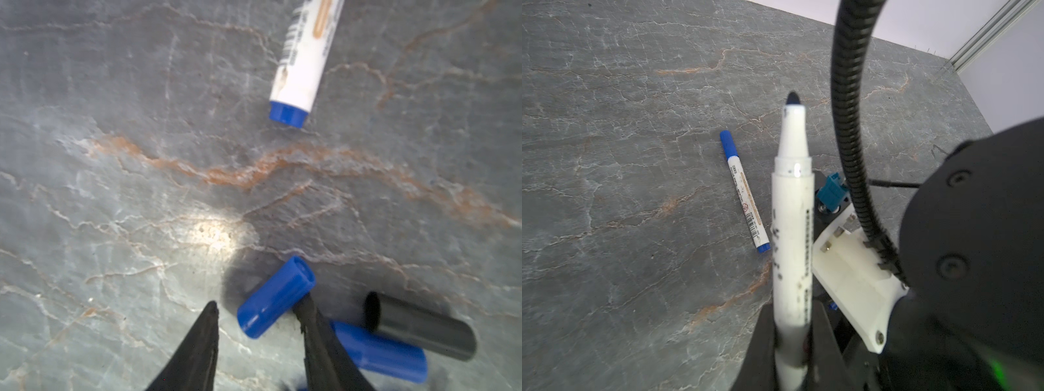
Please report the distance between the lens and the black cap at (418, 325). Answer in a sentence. The z-distance from the camera to the black cap at (418, 325) is 8.0 centimeters.
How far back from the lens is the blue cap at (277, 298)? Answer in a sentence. Seen from the camera, the blue cap at (277, 298) lies at a depth of 8.9 centimeters.
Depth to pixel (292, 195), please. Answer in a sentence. The depth of pixel (292, 195) is 8.7 centimeters.
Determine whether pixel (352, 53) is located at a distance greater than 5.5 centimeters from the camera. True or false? True
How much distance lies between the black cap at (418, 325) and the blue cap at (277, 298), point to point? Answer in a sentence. The distance from the black cap at (418, 325) to the blue cap at (277, 298) is 5.1 centimeters.
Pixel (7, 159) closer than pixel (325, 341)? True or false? False
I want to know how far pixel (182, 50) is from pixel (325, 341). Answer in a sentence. The segment joining pixel (182, 50) and pixel (325, 341) has a length of 10.7 centimeters.
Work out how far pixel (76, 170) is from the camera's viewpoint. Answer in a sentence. The distance between the lens and pixel (76, 170) is 10.1 centimeters.
